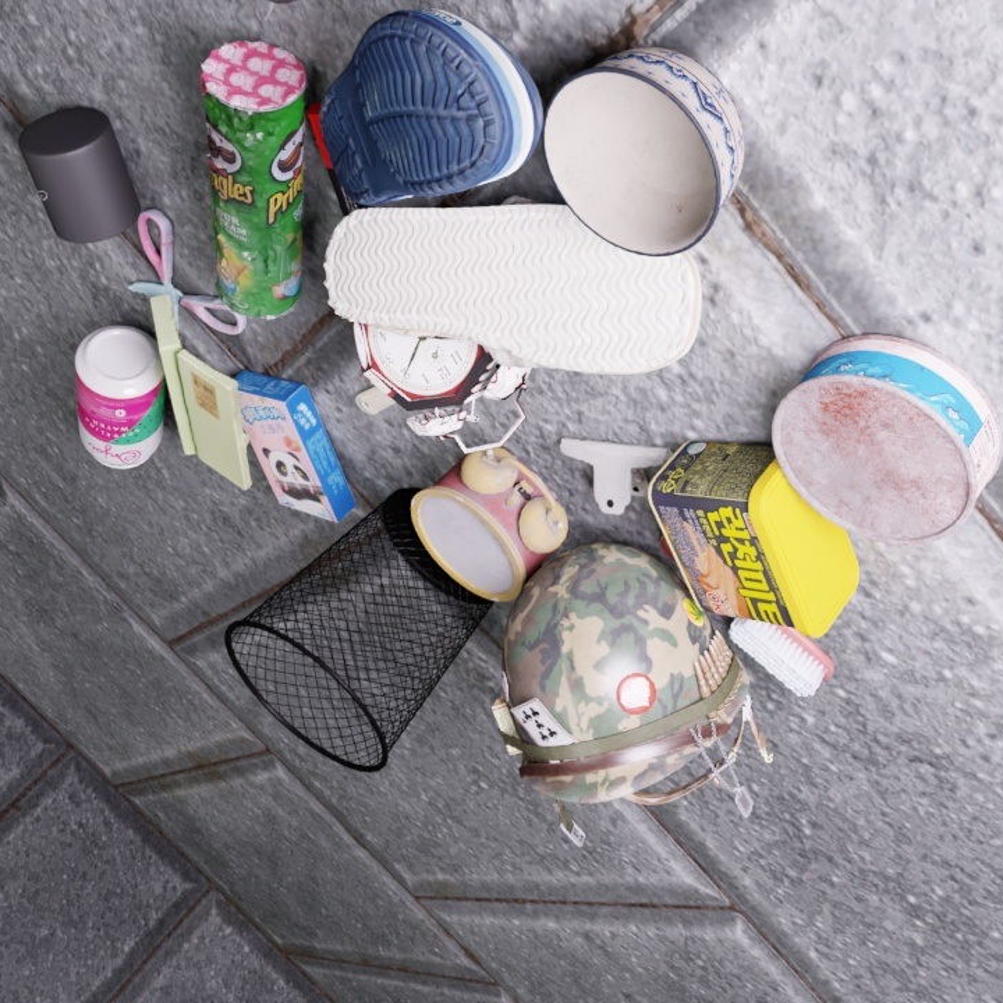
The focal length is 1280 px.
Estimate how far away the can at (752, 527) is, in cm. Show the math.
Edges: (671, 453), (828, 630)
Real size ≈ 16.6 cm
Size in the image = √((828 − 671)² + (630 − 453)²) = 237 px
Distance from the camera = focal length × real size ÷ size in the image = 1280 × 16.6 ÷ 237 = 89.7 cm
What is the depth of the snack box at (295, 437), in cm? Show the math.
Edges: (261, 373), (323, 519)
Real size ≈ 15.5 cm
Size in the image = √((323 − 261)² + (519 − 373)²) = 159 px
Distance from the camera = focal length × real size ÷ size in the image = 1280 × 15.5 ÷ 159 = 124.8 cm
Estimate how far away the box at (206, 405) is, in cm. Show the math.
Edges: (150, 297), (249, 488)
Real size ≈ 21.0 cm
Size in the image = √((249 − 150)² + (488 − 297)²) = 215 px
Distance from the camera = focal length × real size ÷ size in the image = 1280 × 21.0 ÷ 215 = 125.0 cm
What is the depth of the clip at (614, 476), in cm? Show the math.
Edges: (559, 443), (669, 454)
Real size ≈ 8.4 cm
Size in the image = √((669 − 559)² + (454 − 443)²) = 111 px
Distance from the camera = focal length × real size ÷ size in the image = 1280 × 8.4 ÷ 111 = 96.9 cm
